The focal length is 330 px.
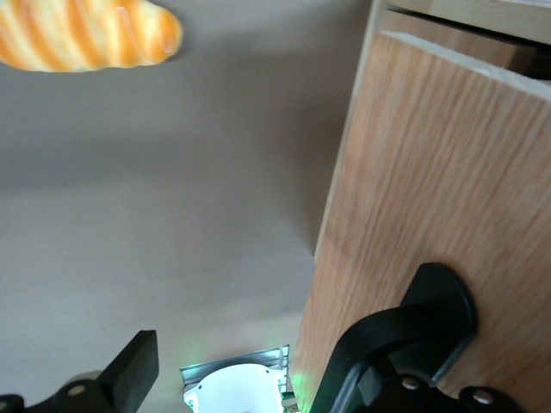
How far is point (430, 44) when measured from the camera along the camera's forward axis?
0.16 metres

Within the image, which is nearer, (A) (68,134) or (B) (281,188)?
(A) (68,134)

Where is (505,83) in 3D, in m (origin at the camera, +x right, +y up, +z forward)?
(0.077, 0.043, 0.113)

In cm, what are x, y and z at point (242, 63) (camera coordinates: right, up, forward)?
(-3.3, 13.5, 30.3)

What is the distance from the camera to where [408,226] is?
0.16m

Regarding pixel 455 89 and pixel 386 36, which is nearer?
pixel 455 89

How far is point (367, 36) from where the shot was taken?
0.31 m

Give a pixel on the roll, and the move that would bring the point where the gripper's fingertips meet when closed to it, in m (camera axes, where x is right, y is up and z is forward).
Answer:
[87,34], offset (-0.121, 0.176, 0.068)

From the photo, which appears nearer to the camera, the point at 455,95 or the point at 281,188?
the point at 455,95

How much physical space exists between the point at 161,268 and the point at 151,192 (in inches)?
4.67

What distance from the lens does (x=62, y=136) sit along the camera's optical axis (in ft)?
0.99

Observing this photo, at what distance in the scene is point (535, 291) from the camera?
0.10 metres

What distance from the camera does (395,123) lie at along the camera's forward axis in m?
0.17

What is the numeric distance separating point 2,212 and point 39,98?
132 mm

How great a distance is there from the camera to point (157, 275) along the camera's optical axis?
0.43 m

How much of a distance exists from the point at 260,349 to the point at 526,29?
1.912ft

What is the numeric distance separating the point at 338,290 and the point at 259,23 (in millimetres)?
232

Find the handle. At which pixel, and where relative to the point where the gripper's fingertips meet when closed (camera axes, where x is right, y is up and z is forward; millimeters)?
(435, 301), offset (77, 15, -26)

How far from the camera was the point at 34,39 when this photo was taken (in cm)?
22.6
